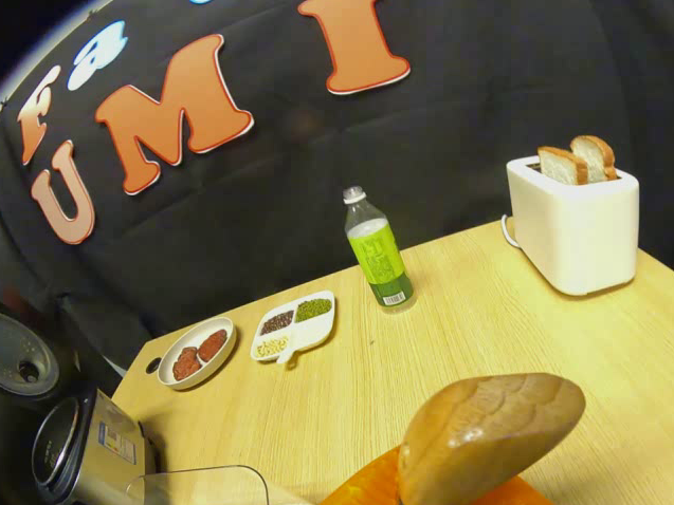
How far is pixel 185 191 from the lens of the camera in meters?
0.761

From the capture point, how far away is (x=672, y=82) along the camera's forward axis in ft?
1.145

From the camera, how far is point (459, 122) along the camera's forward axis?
647 millimetres

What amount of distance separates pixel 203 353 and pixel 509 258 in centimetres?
63.8

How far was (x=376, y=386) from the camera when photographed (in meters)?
0.388

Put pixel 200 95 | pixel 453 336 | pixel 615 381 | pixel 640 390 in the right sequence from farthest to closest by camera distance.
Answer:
pixel 200 95, pixel 453 336, pixel 615 381, pixel 640 390

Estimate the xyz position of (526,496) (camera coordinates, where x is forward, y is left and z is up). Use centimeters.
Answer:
(6.8, -5.5, -8.8)

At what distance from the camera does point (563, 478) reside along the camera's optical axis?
16.8 centimetres

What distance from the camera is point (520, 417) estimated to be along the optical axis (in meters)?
0.060

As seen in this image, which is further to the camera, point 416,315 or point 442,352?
point 416,315

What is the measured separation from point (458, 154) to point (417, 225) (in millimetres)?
210

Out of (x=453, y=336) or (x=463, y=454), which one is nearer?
(x=463, y=454)

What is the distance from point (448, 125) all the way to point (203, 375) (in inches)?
29.36

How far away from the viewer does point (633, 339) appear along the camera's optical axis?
0.256m

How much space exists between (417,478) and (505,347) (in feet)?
1.120

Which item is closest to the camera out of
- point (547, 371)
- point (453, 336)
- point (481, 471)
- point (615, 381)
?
point (481, 471)

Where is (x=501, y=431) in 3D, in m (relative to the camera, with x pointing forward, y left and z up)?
(0.059, -0.035, -0.045)

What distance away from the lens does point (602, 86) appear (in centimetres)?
53.5

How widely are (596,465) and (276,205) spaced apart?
2.521 feet

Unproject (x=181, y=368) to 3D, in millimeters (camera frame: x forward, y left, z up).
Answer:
(629, 346, -253)

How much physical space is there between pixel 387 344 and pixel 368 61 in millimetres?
617

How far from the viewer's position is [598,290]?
1.125ft
